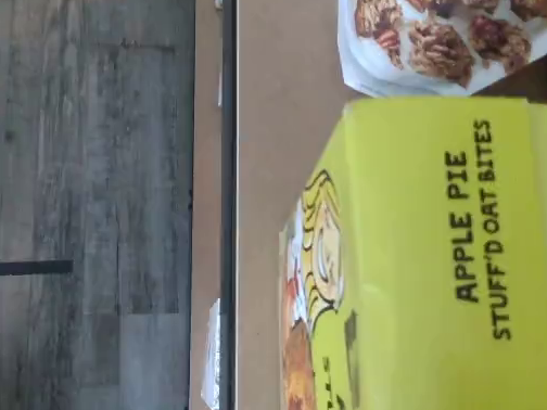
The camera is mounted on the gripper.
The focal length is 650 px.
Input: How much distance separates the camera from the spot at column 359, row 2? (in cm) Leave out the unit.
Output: 27
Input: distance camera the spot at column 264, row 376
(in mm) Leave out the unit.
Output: 263
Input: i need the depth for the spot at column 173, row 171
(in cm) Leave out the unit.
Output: 103
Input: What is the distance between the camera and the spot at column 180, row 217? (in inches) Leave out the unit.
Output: 40
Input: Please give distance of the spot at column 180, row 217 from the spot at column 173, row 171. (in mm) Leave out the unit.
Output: 74
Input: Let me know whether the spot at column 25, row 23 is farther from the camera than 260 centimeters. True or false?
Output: False
